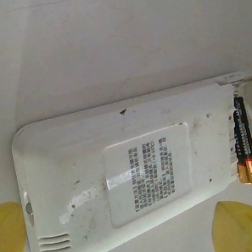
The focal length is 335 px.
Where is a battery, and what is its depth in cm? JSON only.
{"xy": [243, 136], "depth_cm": 16.0}
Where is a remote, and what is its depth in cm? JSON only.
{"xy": [121, 188], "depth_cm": 12.0}
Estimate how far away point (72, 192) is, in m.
0.109
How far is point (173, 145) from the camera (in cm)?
13.3
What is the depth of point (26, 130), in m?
0.111
